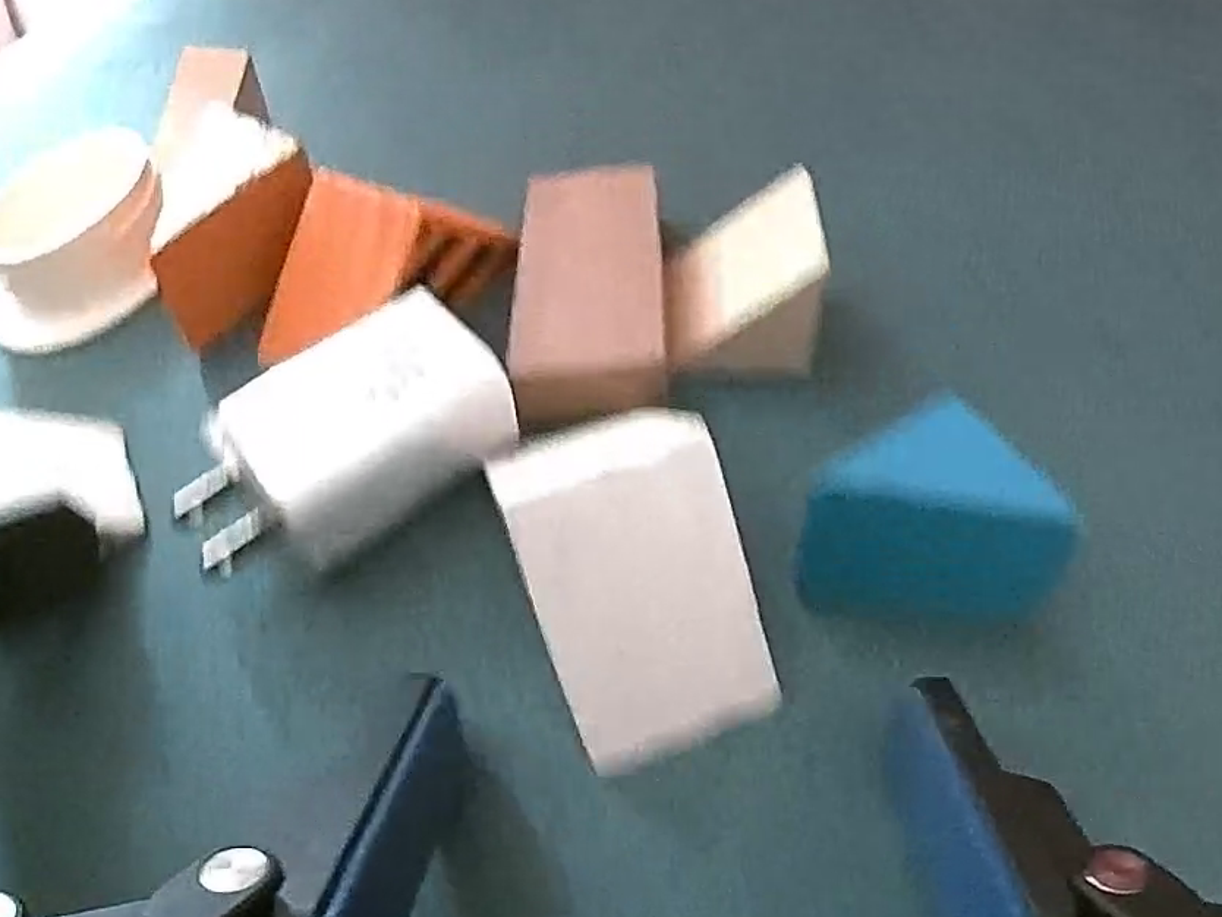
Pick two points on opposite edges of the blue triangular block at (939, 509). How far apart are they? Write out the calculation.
Physical size ≈ 3.0 cm
Edge pixels: (935, 614), (944, 397)
Apparent size = √((944 - 935)² + (614 - 397)²) = 217 px
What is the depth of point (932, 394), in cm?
15.1
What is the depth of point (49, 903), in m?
0.093
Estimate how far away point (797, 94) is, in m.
0.216
